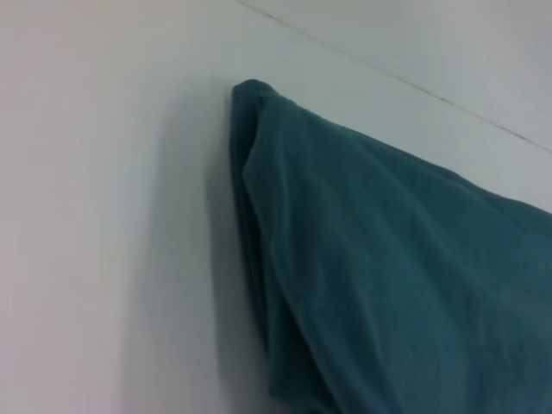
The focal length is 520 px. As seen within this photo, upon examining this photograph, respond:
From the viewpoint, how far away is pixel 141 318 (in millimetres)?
197

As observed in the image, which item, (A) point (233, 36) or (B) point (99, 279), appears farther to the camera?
(A) point (233, 36)

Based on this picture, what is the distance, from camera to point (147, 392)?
186 mm

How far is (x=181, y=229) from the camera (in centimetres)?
22.6

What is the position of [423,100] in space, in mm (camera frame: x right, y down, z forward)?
(120, -86, 414)

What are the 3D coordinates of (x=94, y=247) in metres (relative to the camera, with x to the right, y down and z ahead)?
(-0.066, 0.014, 0.200)

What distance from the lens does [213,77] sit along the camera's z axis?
283mm

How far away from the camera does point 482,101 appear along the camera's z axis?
48.4 centimetres

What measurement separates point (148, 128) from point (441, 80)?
0.982 feet

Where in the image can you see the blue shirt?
[398, 260]

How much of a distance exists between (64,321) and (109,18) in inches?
6.01

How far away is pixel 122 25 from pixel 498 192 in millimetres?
305

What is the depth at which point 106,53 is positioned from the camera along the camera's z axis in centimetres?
24.7

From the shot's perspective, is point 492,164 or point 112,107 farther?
point 492,164

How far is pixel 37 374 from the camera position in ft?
0.554

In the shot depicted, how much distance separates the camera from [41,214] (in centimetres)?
19.4

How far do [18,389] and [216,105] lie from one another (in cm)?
16.3
